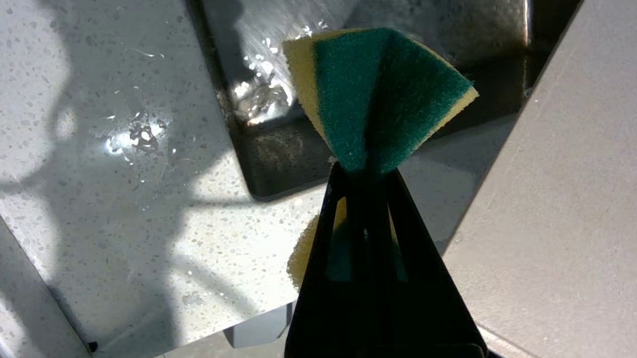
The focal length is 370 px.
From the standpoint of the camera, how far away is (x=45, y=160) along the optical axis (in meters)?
0.246

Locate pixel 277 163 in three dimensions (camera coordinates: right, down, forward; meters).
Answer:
(-0.042, -0.015, 0.367)

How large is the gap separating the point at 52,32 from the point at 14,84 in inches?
1.58

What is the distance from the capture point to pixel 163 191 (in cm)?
27.2

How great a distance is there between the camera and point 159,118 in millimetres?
258

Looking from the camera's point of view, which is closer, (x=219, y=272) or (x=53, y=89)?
(x=53, y=89)

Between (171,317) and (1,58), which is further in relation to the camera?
(171,317)

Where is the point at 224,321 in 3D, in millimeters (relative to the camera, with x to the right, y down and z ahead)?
(-83, 125, 319)

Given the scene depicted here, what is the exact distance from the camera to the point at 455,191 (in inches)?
13.67

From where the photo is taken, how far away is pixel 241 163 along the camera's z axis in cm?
28.8

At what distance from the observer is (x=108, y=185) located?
0.261m

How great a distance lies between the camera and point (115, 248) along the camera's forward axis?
274 mm

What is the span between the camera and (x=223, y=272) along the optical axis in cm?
30.4

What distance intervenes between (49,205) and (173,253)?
8.8cm

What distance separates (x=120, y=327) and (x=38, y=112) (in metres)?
0.172

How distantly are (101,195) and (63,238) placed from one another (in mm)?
41

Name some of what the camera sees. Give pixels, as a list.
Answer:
- sponge (376,93)
